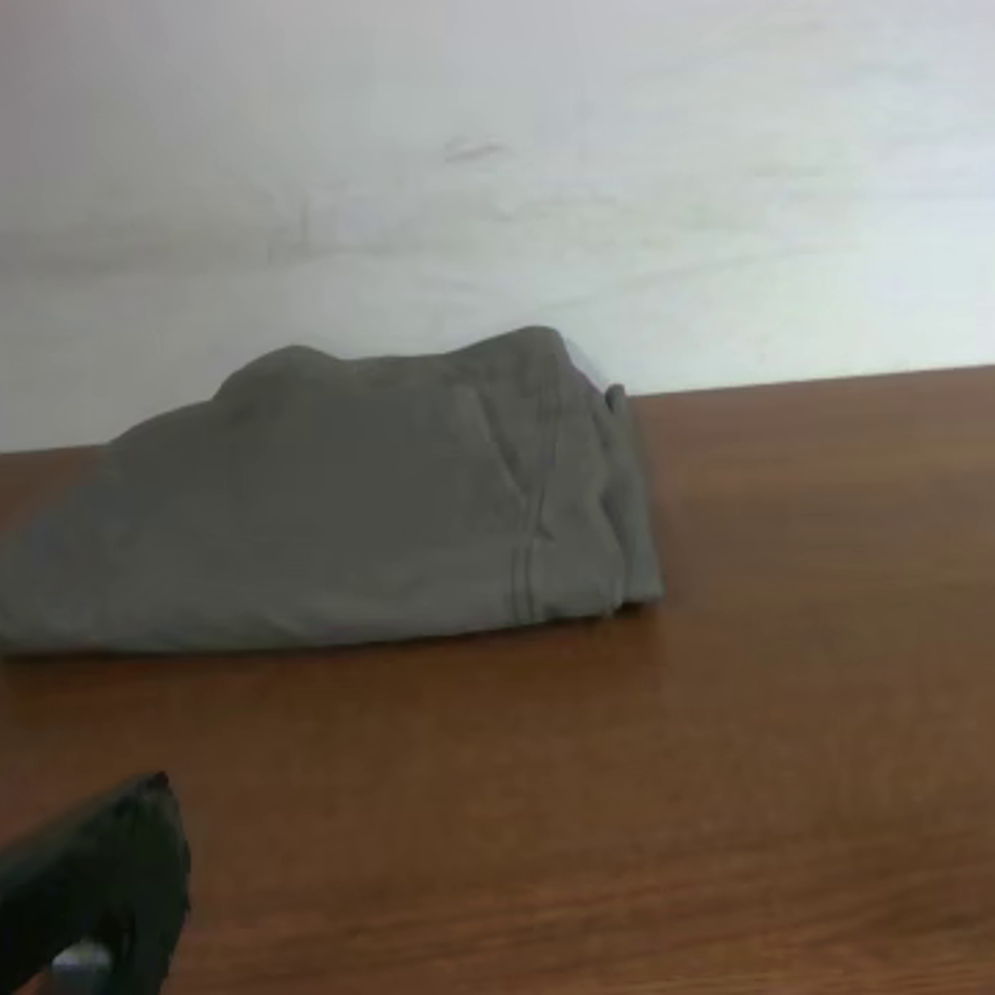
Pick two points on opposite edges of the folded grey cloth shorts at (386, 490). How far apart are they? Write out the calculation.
Real span ≈ 31.5 cm
Opposite edges: (22, 520), (645, 469)
Apparent span = √((645 - 22)² + (520 - 469)²) = 625 px
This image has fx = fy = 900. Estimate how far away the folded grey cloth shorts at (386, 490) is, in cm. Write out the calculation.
Depth = focal length × real span / apparent span = 900 × 31.5 / 625 = 45.4 cm
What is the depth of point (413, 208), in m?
0.565
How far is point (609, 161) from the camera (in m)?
0.562
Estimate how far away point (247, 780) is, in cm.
34.0
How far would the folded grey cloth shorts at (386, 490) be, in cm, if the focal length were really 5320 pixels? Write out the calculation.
Depth = focal length × real span / apparent span = 5320 × 31.5 / 625 = 268.1 cm
